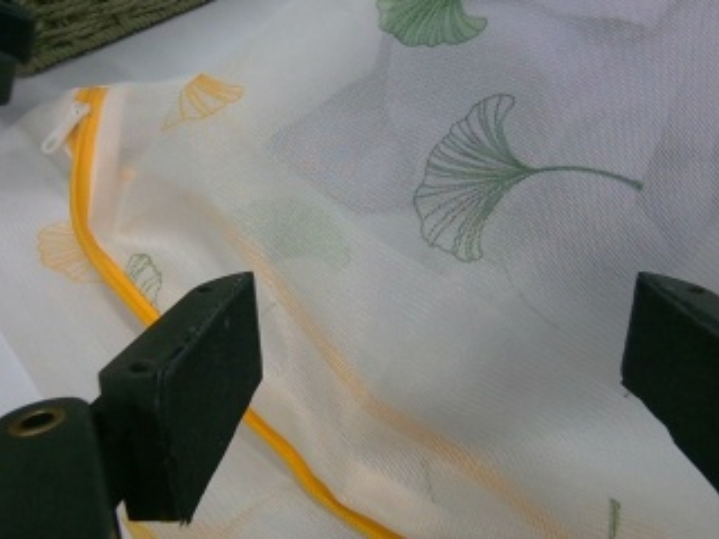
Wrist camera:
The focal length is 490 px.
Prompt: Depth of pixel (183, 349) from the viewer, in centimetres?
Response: 7.0 centimetres

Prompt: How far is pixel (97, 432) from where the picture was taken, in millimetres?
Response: 63 millimetres

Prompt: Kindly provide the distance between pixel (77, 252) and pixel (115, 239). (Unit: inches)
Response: 0.5 inches

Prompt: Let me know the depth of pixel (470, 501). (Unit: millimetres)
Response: 129 millimetres

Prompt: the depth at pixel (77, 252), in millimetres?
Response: 188 millimetres

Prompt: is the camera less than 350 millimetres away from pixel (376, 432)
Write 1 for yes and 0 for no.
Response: 1

